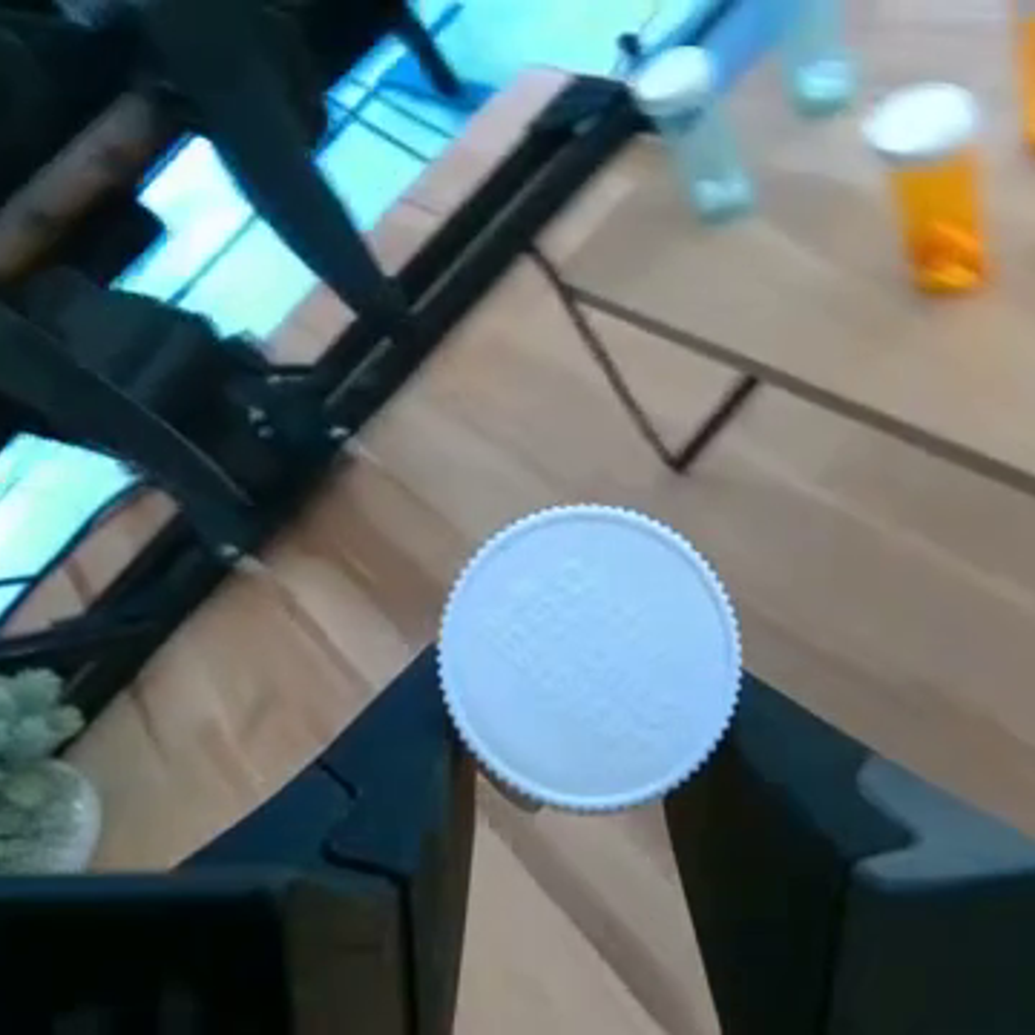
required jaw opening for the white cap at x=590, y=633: 2.5 cm
